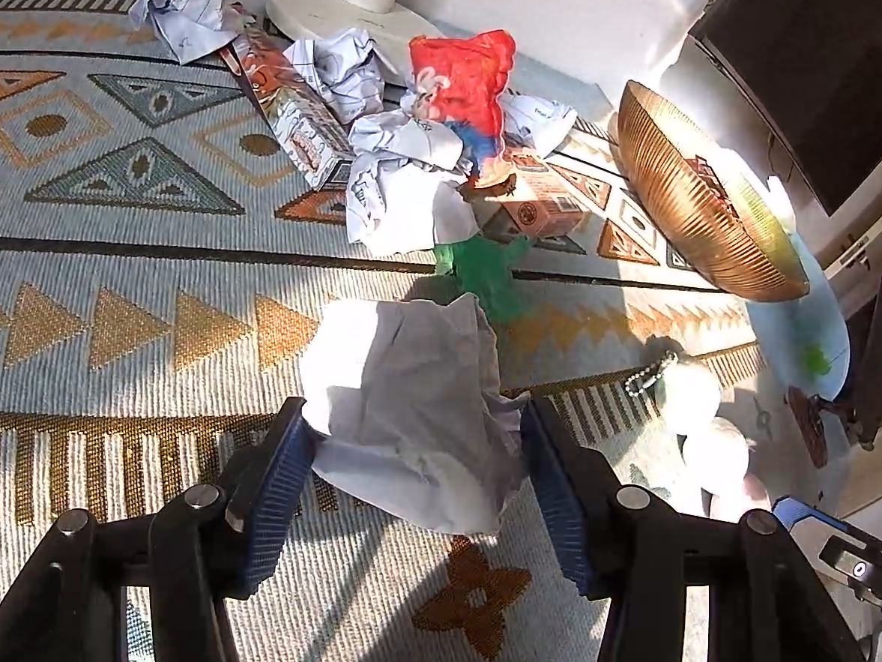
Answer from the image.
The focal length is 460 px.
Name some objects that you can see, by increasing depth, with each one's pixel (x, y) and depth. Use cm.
- white ball: [752, 494], 16.7 cm
- white ball: [716, 456], 17.8 cm
- green crumpled object: [481, 266], 18.1 cm
- white ball: [688, 394], 18.7 cm
- red snack packet: [458, 85], 20.0 cm
- orange small box: [542, 204], 23.1 cm
- golden woven basket: [742, 249], 26.7 cm

